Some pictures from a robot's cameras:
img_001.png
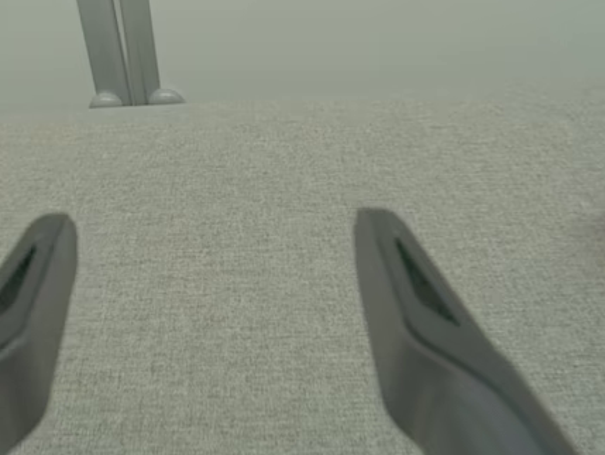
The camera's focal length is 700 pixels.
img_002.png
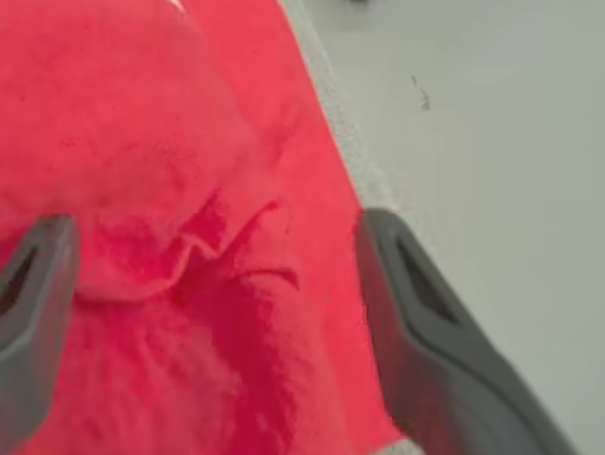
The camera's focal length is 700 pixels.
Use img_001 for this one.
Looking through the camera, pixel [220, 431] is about 24.2 cm away.
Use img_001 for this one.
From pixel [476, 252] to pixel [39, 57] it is 57.1 cm.
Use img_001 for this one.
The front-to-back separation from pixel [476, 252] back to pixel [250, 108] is 13.0 cm.
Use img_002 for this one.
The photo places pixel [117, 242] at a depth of 16.0 cm.
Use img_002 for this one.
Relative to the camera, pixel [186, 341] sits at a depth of 16.4 cm.
